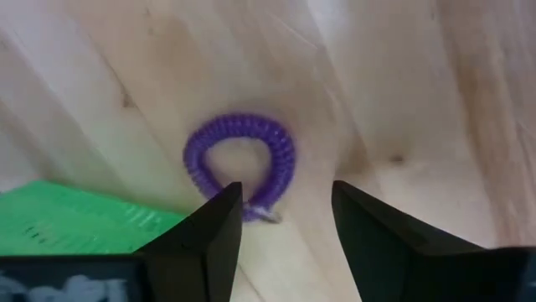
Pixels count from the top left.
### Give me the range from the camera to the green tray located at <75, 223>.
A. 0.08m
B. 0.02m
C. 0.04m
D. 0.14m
D

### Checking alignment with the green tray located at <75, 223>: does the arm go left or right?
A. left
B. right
A

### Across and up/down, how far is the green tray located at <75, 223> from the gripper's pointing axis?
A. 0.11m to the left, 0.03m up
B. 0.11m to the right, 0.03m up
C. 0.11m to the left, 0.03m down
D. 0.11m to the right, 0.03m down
C

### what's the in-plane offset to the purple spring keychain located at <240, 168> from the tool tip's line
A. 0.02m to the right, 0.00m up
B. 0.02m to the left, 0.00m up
B

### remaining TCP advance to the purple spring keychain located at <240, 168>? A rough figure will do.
0.02m.

